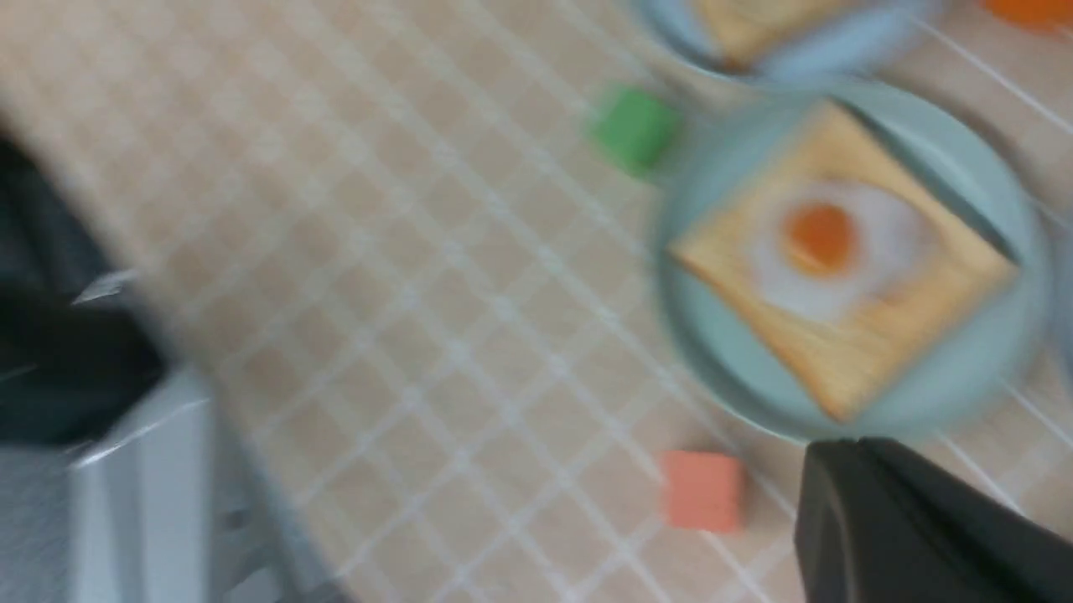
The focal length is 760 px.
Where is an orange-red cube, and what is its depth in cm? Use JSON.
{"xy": [702, 474], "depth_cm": 37.0}
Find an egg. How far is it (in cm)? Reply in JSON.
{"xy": [840, 244], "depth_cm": 38.4}
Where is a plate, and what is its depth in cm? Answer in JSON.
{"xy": [982, 357], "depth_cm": 37.1}
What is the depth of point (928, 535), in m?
0.088
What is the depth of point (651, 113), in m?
0.410
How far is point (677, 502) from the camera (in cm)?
37.0
